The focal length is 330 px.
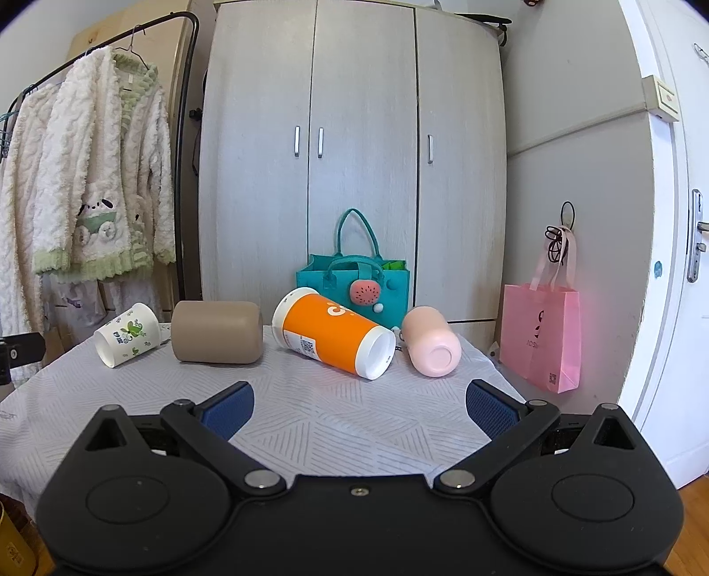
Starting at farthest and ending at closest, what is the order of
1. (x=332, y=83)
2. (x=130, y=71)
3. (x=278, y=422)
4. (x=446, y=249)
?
(x=446, y=249) → (x=332, y=83) → (x=130, y=71) → (x=278, y=422)

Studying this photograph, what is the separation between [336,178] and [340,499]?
3.300ft

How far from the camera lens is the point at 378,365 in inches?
14.28

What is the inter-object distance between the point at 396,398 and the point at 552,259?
0.721m

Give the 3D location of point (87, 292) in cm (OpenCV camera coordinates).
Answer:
(-105.6, -6.4, 95.9)

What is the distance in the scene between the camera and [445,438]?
0.256 meters

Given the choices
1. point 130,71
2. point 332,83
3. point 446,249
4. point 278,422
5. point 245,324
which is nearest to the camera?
point 278,422

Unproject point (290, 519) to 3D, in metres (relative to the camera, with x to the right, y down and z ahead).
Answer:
(-0.011, 0.035, 0.046)

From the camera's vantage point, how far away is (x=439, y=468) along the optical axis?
21.7cm

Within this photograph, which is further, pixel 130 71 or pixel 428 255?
pixel 428 255

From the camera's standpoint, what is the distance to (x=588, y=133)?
61.4 cm

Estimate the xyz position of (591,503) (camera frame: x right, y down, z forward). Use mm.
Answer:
(42, 36, 41)

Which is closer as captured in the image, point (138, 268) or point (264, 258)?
point (138, 268)

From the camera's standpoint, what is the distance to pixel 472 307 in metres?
1.151

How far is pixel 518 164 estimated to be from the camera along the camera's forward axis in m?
1.001

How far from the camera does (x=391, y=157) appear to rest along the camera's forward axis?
96.5cm

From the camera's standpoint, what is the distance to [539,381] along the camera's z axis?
0.780 m

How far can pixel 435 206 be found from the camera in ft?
3.377

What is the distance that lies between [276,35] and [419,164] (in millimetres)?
670

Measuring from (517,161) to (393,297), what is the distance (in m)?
0.708

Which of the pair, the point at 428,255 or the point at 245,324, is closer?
the point at 245,324

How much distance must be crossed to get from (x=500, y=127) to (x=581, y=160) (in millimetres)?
419

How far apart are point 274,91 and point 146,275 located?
678 millimetres
